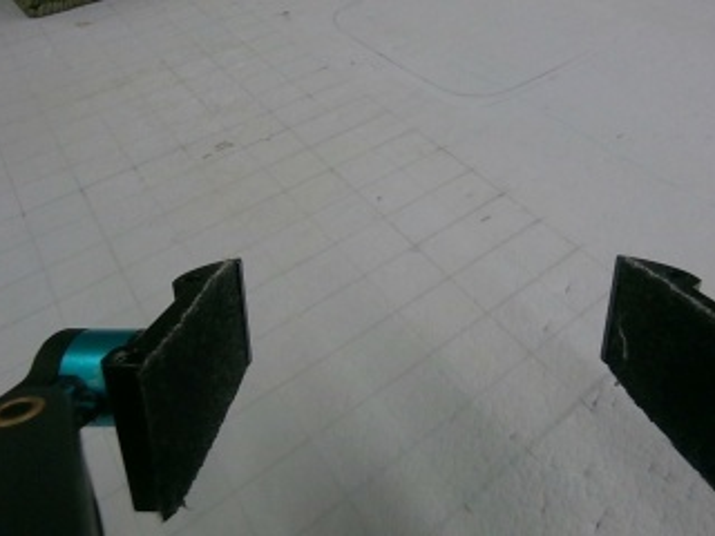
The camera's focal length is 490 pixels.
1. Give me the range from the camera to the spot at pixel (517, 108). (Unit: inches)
9.4 inches
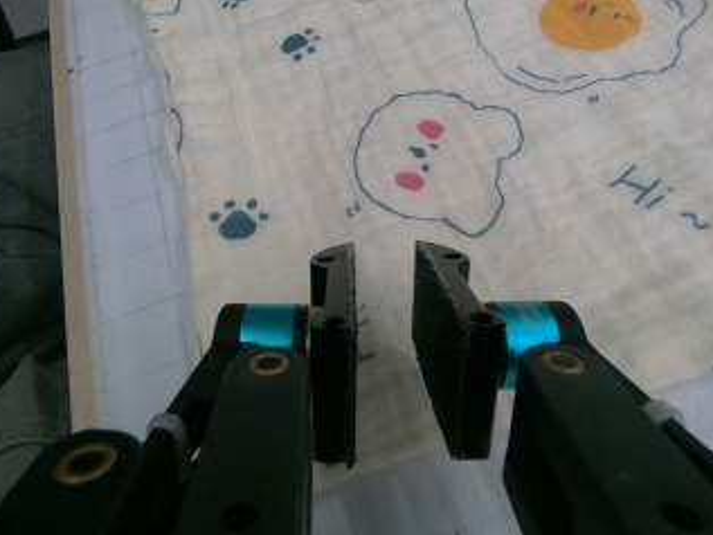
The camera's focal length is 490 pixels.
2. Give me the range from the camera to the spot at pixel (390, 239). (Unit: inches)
5.3 inches
